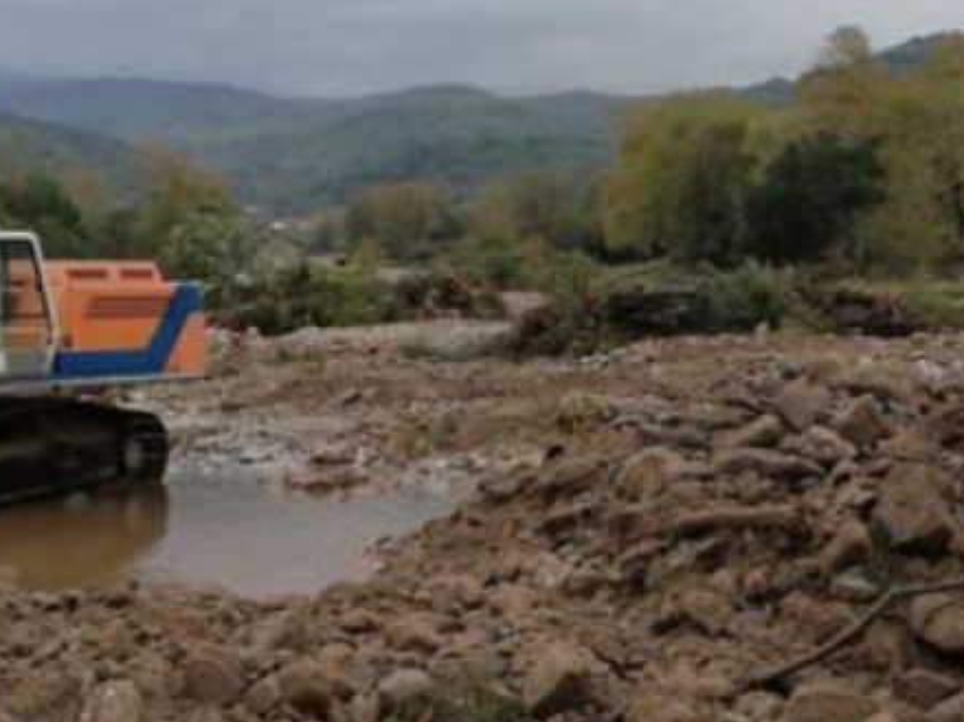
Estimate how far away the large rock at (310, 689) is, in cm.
644.1
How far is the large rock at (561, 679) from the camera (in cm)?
660.9
